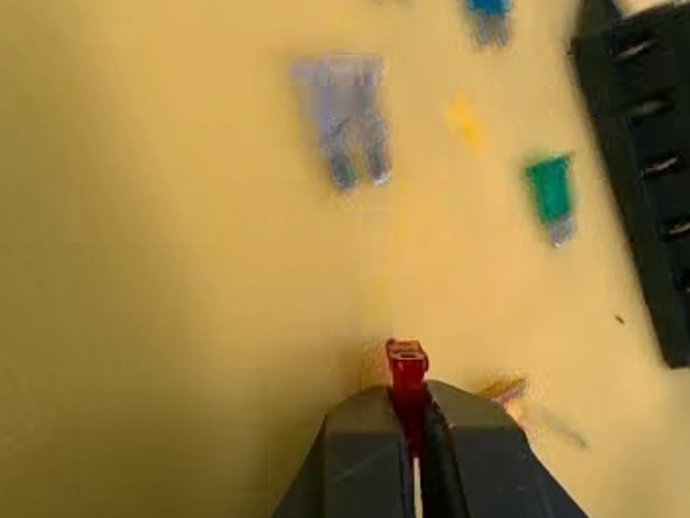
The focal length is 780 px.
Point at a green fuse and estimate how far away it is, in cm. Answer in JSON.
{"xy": [550, 174], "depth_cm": 16.9}
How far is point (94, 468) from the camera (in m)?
0.07
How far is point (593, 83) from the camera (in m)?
0.20
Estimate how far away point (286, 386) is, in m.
0.10
